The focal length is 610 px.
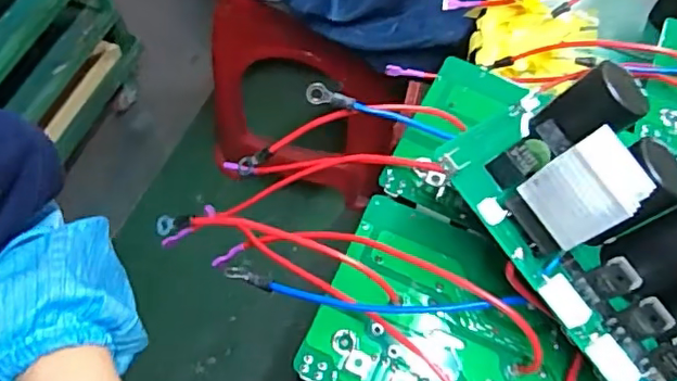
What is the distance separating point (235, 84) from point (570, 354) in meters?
0.841

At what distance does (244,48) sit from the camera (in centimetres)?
98.0

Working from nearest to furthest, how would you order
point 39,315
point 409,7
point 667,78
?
point 39,315, point 667,78, point 409,7

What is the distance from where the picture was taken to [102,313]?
1.038ft

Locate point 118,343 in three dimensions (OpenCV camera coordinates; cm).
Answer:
(-12.4, 8.6, 33.9)

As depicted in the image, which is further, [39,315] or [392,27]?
[392,27]

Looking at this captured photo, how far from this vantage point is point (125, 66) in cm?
126.6

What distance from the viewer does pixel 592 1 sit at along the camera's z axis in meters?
0.496

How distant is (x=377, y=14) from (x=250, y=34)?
1.006 ft

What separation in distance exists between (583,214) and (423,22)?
1.626 feet

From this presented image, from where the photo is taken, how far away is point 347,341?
31.3 centimetres

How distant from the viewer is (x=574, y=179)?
255 mm

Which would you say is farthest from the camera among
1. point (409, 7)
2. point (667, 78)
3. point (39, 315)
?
point (409, 7)

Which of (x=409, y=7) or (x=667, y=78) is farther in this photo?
(x=409, y=7)

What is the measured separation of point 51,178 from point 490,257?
0.823 feet

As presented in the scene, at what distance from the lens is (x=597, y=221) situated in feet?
0.836

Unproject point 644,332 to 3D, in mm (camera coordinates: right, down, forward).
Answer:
(138, 64, 275)

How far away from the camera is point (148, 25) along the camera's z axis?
1.982 metres

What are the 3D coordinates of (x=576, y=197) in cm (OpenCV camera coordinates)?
(10.0, 0.3, 25.7)

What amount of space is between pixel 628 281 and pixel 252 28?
0.782m

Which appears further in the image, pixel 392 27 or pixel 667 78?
pixel 392 27

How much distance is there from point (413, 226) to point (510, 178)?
7.4 centimetres

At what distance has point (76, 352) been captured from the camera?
0.299m
